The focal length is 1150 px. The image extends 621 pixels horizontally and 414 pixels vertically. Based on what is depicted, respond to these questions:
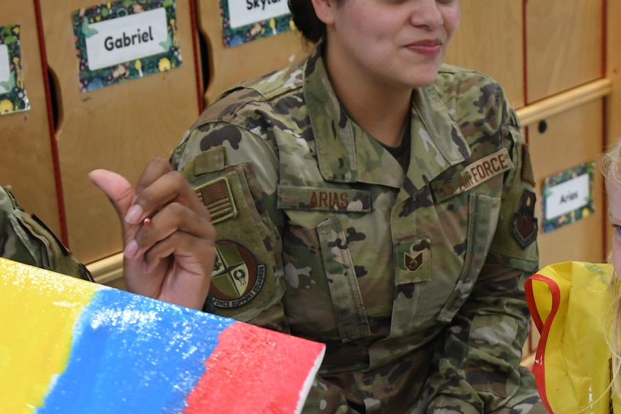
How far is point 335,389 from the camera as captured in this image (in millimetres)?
1917

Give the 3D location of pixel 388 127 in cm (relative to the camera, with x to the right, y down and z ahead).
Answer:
(14, -14, 203)

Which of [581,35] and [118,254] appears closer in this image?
[118,254]

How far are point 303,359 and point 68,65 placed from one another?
1296 mm

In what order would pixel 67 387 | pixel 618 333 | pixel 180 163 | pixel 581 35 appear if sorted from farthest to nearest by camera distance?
pixel 581 35
pixel 180 163
pixel 618 333
pixel 67 387

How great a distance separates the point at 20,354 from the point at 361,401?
46.9 inches

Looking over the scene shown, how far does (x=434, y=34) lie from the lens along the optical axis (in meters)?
1.95

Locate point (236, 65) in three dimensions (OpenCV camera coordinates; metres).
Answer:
(-0.15, -0.28, 2.30)

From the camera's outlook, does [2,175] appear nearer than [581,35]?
Yes

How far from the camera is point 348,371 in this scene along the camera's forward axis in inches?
78.5

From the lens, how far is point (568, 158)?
3138 millimetres

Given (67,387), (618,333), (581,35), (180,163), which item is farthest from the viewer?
(581,35)

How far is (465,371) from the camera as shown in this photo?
6.62ft

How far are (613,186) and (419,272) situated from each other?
2.37 ft

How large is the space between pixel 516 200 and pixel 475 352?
0.30 m

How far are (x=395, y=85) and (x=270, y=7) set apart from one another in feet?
1.46

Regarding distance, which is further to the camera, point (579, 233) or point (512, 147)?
point (579, 233)

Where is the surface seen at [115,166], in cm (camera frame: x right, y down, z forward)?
(-36, -7, 215)

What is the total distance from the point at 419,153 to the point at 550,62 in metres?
1.18

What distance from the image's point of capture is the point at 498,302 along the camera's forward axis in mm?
2077

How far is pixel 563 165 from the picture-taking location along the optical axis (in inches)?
123

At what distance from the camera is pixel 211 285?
6.01 ft

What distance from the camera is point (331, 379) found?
78.2 inches
